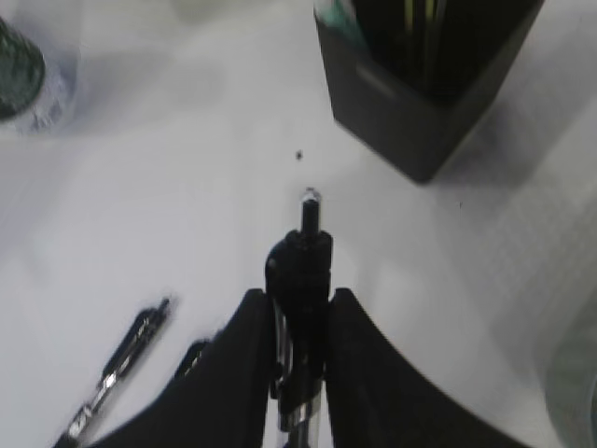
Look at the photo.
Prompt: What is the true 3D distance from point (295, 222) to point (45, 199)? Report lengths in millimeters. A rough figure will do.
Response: That's roughly 180 mm.

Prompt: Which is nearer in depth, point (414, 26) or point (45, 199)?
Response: It looks like point (414, 26) is nearer.

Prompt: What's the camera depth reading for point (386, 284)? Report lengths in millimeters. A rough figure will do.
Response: Maybe 273 mm.

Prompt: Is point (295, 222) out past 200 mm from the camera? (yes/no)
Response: Yes

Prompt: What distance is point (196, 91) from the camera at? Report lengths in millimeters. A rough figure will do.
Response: Somewhere near 328 mm.

